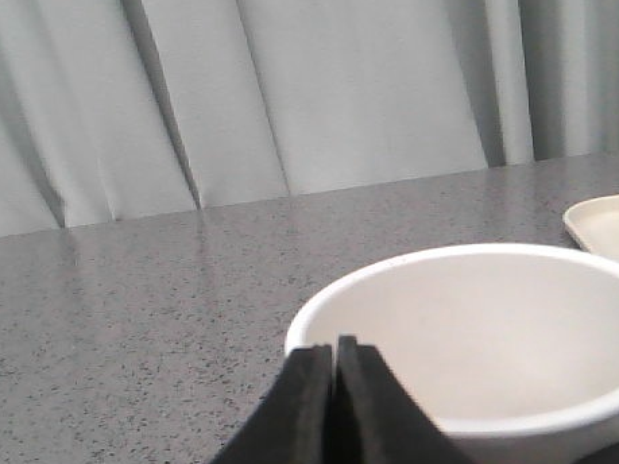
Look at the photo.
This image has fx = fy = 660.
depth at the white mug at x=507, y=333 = 20.5 cm
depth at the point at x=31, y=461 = 29.6 cm
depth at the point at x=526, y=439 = 12.2 cm
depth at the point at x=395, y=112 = 61.1 cm
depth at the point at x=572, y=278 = 18.9 cm
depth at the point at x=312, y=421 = 8.9 cm
